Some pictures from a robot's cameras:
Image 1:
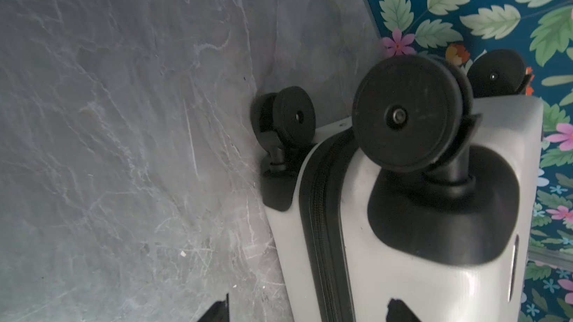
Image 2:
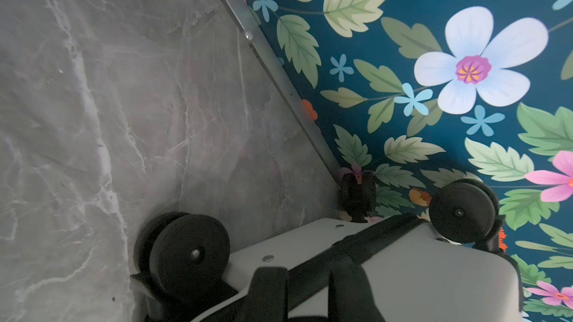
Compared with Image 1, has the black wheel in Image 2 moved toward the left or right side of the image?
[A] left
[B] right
[A] left

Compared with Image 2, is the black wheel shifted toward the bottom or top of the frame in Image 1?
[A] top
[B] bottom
[A] top

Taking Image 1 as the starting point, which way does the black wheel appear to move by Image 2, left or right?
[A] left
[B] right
[A] left

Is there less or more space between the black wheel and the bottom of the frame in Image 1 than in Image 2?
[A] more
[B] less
[A] more

